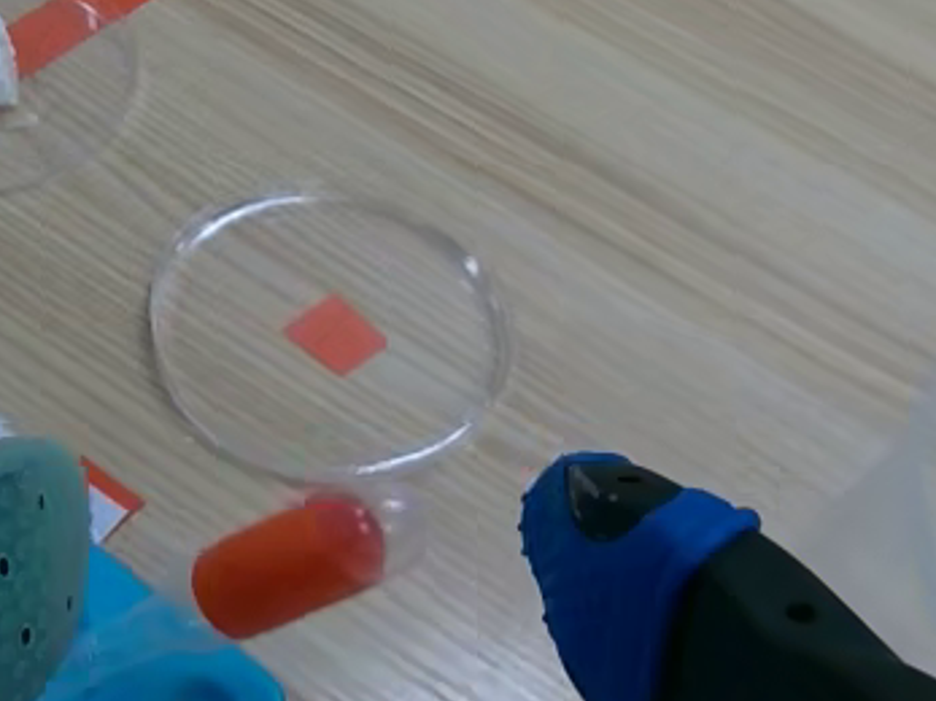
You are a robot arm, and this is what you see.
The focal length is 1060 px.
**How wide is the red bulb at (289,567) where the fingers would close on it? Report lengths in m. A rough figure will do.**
0.01 m

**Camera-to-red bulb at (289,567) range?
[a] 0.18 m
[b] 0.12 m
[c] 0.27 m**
b

